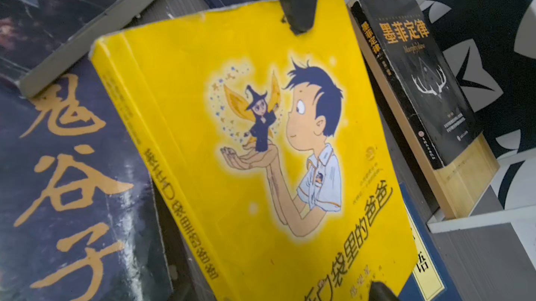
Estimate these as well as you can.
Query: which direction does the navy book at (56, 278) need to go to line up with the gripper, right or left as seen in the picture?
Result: right
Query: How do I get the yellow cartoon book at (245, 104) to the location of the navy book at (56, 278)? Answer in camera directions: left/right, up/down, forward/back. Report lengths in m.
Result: left: 0.090; down: 0.077; forward: 0.001
